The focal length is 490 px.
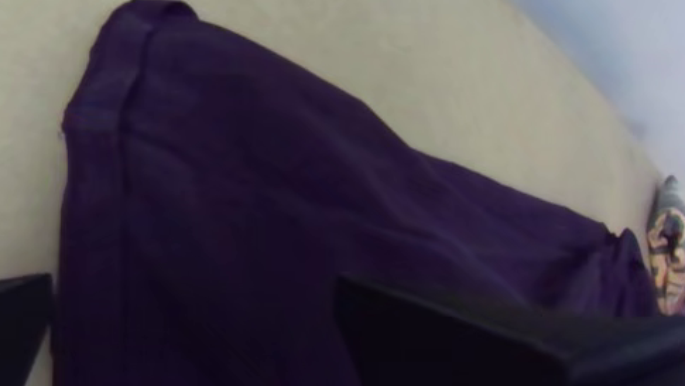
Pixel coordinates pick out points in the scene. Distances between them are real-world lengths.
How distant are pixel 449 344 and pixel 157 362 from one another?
0.365 feet

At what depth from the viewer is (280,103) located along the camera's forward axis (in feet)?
0.58

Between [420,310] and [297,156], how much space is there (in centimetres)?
10.7

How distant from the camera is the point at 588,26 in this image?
1.572 feet

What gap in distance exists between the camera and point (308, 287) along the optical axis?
18.0 centimetres

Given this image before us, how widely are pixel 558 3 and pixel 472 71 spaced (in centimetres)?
22.0

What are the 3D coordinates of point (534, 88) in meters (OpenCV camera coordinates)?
(0.167, -0.082, 0.386)

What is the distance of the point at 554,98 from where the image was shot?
0.41m

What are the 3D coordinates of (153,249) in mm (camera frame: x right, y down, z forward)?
(-60, 19, 148)

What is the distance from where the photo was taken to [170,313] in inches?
5.95

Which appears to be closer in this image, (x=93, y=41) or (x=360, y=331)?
(x=360, y=331)

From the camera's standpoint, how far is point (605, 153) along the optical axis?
0.48 metres

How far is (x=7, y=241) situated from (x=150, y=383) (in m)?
0.07

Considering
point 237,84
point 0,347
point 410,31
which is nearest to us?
point 0,347

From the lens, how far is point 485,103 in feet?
1.06

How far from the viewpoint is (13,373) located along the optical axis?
0.07 m

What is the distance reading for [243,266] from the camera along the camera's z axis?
6.56 inches

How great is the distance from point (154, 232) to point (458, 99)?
0.715ft

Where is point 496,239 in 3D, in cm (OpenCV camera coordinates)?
(9.0, 2.7, 27.0)

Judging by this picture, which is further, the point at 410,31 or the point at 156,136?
the point at 410,31

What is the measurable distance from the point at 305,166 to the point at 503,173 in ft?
0.62

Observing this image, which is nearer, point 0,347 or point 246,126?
point 0,347

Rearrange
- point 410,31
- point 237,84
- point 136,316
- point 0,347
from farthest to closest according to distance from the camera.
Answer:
1. point 410,31
2. point 237,84
3. point 136,316
4. point 0,347
